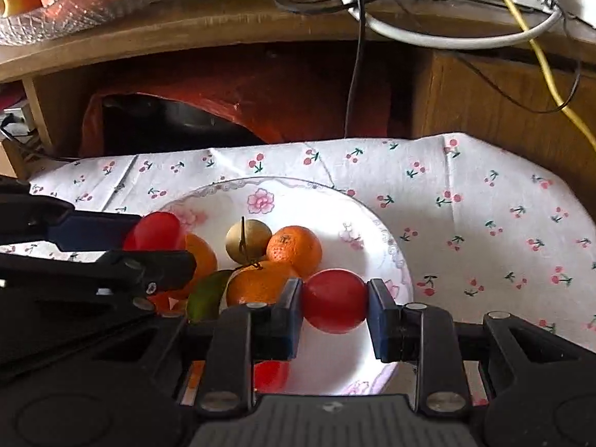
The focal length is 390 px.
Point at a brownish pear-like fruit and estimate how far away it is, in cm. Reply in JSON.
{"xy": [247, 240], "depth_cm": 22.5}
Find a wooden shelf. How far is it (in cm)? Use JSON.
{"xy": [237, 20], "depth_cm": 25.7}
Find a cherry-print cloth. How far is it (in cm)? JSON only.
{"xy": [484, 211], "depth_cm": 26.5}
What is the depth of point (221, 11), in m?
0.266
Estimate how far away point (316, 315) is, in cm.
13.4
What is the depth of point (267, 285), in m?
0.183
